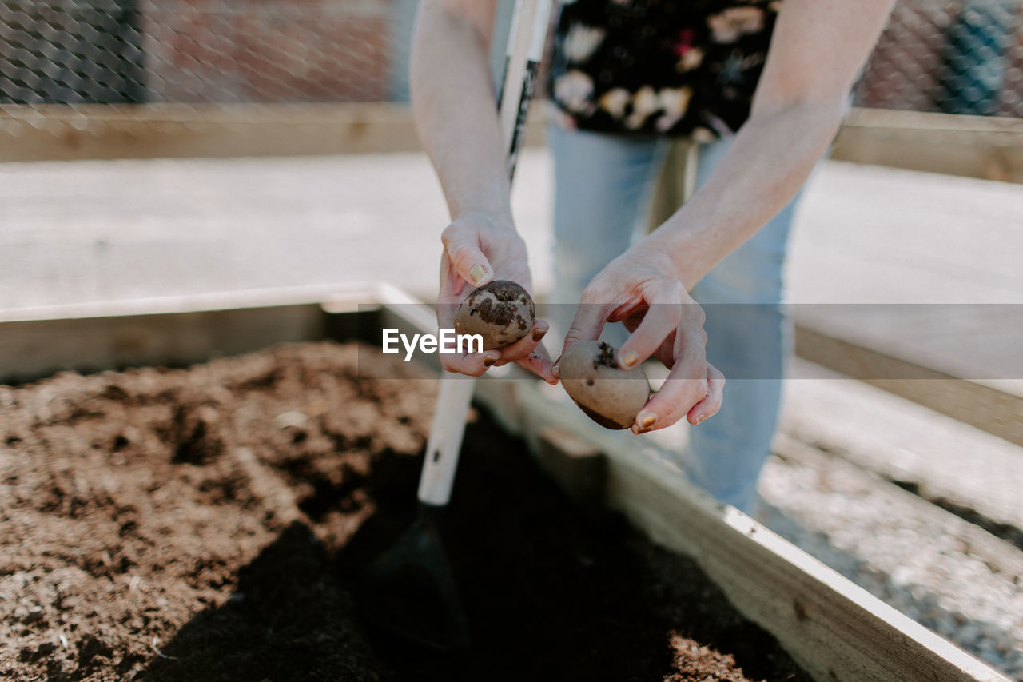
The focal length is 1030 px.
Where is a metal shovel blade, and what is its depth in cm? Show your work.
Position in the image: (416, 590)
Edge pixels: (420, 505), (431, 649)
Apparent size = sqrt((431 - 420)**2 + (649 - 505)**2) = 144 px
Physical size ~ 15.8 cm
Distance = focal length * physical size / apparent size = 1030 * 15.8 / 144 = 113.0 cm
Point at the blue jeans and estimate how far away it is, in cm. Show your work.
Position in the image: (722, 295)
Edge pixels: (587, 132), (756, 500)
Apparent size = sqrt((756 - 587)**2 + (500 - 132)**2) = 405 px
Physical size ~ 47.7 cm
Distance = focal length * physical size / apparent size = 1030 * 47.7 / 405 = 121.3 cm
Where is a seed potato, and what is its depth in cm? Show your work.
Position in the image: (603, 384)
Edge pixels: (568, 349), (635, 416)
Apparent size = sqrt((635 - 568)**2 + (416 - 349)**2) = 95 px
Physical size ~ 7.4 cm
Distance = focal length * physical size / apparent size = 1030 * 7.4 / 95 = 80.2 cm
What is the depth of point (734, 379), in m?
1.188
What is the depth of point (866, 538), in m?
1.370
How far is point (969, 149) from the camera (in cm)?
148.4
